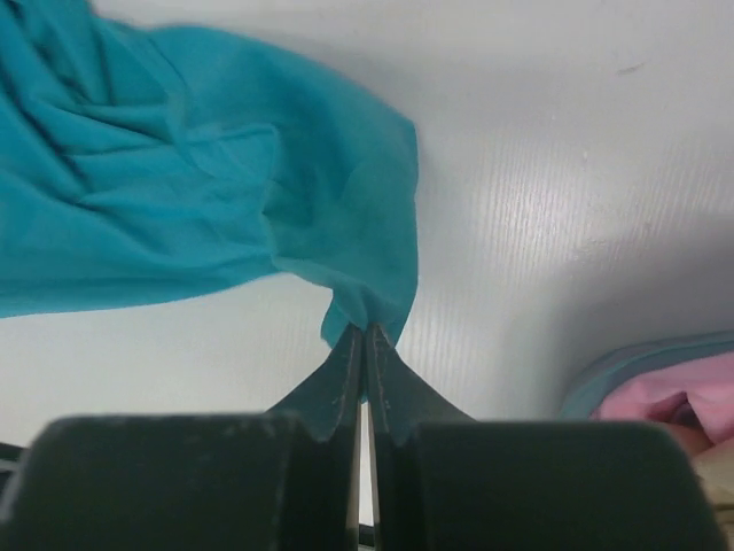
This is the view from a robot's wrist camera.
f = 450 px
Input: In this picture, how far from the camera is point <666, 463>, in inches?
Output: 1.2 in
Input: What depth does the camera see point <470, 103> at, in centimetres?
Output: 27.1 cm
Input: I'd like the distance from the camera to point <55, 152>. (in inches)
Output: 12.6 in
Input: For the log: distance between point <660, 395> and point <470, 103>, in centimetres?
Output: 18.8 cm
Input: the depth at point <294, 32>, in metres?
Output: 0.282 m
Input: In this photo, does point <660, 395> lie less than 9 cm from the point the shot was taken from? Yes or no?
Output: No
